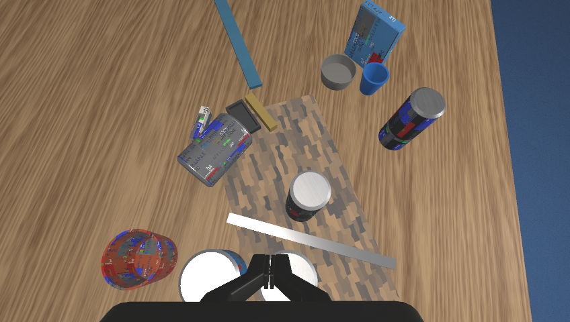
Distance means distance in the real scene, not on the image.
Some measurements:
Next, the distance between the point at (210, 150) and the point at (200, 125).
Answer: 8 cm
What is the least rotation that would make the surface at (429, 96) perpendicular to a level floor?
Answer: 90°
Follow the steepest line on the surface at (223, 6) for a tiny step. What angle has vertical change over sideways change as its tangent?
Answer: 0°
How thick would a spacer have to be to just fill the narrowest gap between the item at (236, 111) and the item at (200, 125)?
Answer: 3 cm
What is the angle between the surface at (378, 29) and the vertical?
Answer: 0°
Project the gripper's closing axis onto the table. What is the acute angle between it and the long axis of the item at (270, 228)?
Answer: 15°
